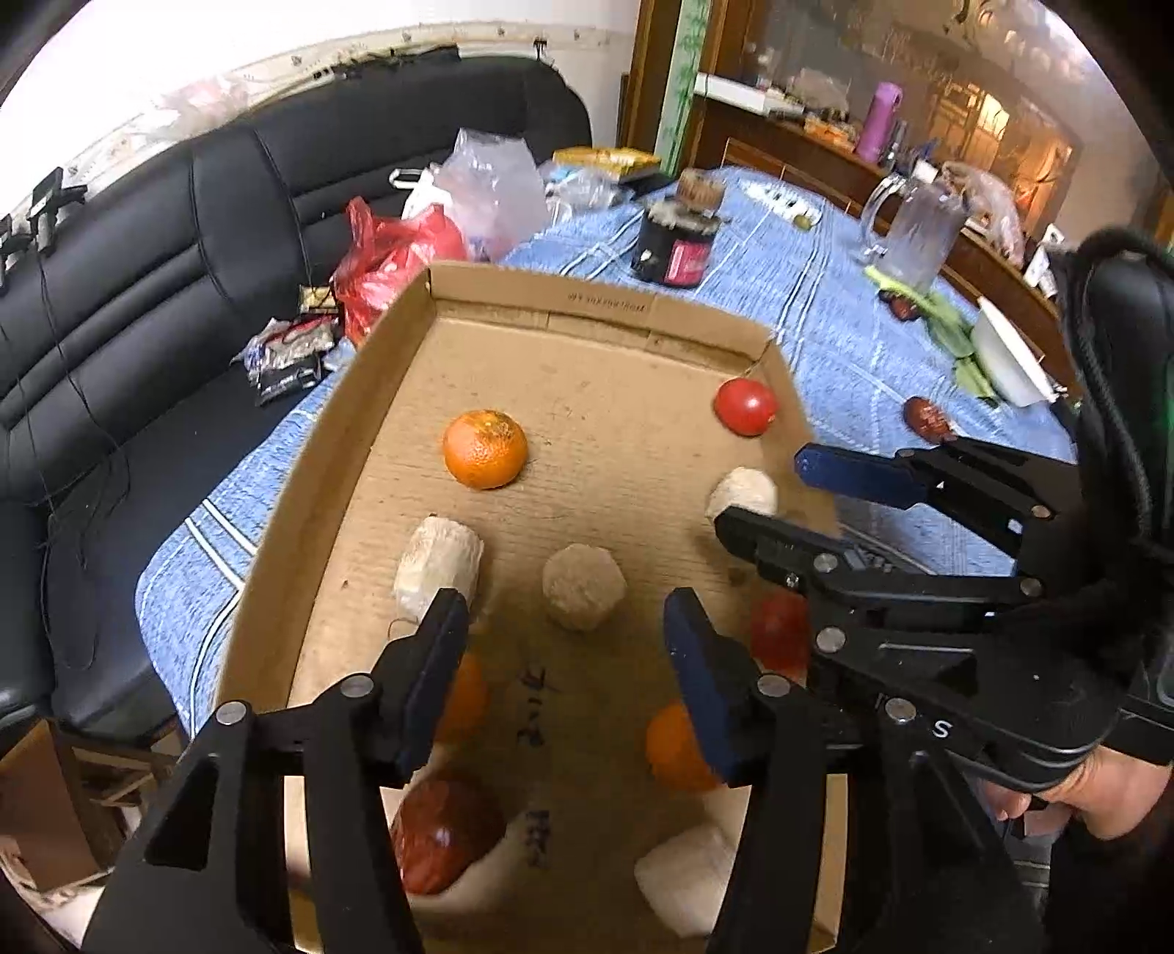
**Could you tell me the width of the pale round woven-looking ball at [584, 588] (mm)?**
29 millimetres or so.

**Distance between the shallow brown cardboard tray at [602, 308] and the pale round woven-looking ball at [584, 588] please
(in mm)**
It's about 158 millimetres.

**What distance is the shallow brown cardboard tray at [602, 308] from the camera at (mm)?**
Somewhere near 236 millimetres.

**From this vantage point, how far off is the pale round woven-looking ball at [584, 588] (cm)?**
Somewhere near 14.8 centimetres.

